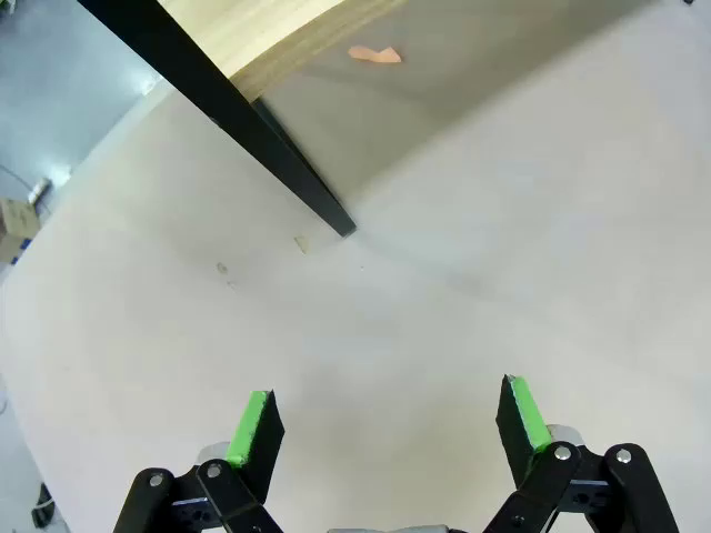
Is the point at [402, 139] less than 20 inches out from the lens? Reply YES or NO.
YES
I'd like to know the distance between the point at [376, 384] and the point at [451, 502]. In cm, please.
around 9.3 centimeters
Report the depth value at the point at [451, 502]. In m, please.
around 0.223 meters
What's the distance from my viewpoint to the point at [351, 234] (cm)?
around 26.1 centimeters
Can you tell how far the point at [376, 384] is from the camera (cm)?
around 24.4 centimeters
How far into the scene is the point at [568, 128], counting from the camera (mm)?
around 242 millimeters
